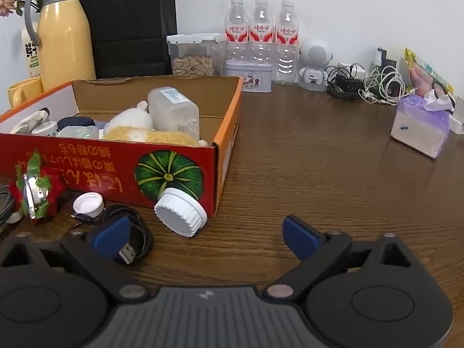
I'm about to grab the white cap @ (181, 213). How wide is it? Answer in a sentence.
Answer:
The estimated width of the white cap @ (181, 213) is 1.5 inches.
Camera-wise, the translucent bottle @ (287, 25) or the white cap @ (181, 213), which is closer? Answer in a sentence.
Answer:
From the camera's viewpoint, the closer of the translucent bottle @ (287, 25) and the white cap @ (181, 213) is the white cap.
what depth is the box @ (100, 166) at
Answer in a sentence.
Answer:
The distance between the camera and the box @ (100, 166) comes out to 8.1 inches.
